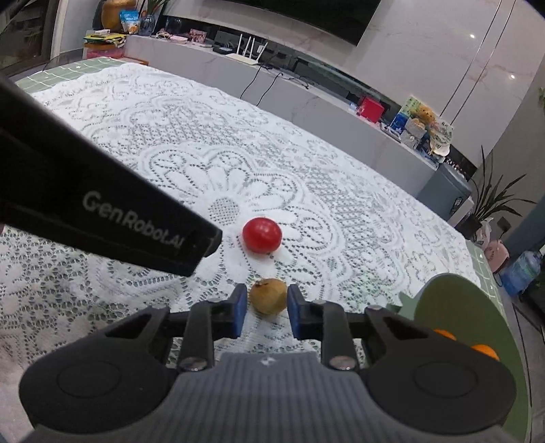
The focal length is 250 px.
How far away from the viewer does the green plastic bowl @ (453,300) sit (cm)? 16.9
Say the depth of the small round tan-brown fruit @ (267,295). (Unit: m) 0.168
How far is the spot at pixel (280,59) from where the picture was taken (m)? 1.433
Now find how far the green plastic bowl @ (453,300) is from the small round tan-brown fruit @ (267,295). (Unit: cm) 15.8
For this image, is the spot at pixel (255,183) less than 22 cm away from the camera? Nope.
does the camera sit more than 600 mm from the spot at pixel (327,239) Nope.
